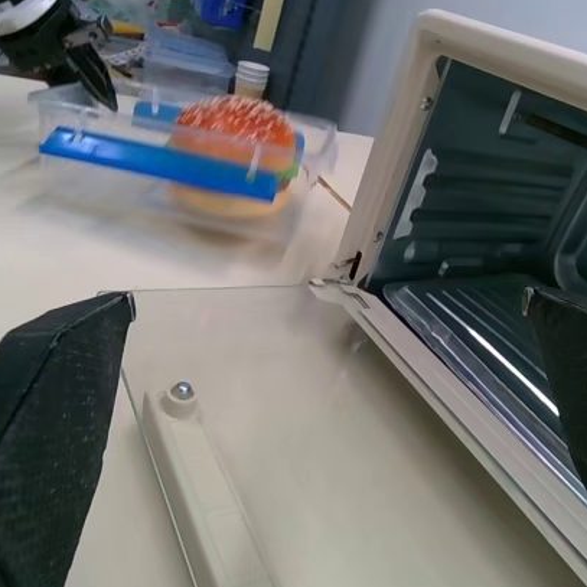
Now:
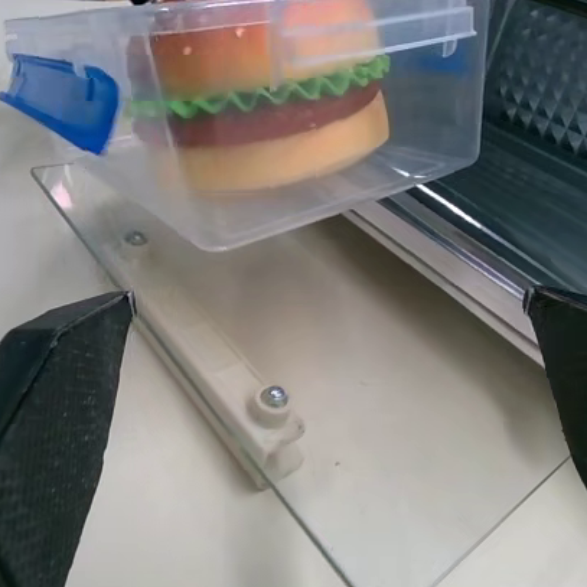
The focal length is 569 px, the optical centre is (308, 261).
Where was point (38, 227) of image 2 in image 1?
hidden
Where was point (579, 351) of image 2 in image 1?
on the gripper
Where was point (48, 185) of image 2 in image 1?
hidden
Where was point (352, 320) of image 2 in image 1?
[400, 500]
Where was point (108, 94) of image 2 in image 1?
moved
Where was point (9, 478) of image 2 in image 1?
on the gripper
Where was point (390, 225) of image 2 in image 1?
[457, 399]
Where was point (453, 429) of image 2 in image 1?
out of view
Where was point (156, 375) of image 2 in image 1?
[172, 531]
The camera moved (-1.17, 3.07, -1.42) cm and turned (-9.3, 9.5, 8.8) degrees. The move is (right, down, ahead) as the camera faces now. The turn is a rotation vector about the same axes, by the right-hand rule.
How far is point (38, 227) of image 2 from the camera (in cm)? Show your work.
Match in image 1: hidden, so can't triangulate
Estimated depth ~ 30.7 cm
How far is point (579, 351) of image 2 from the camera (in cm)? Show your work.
Match in image 1: it moves with the camera, so can't triangulate
Estimated depth ~ 8.5 cm
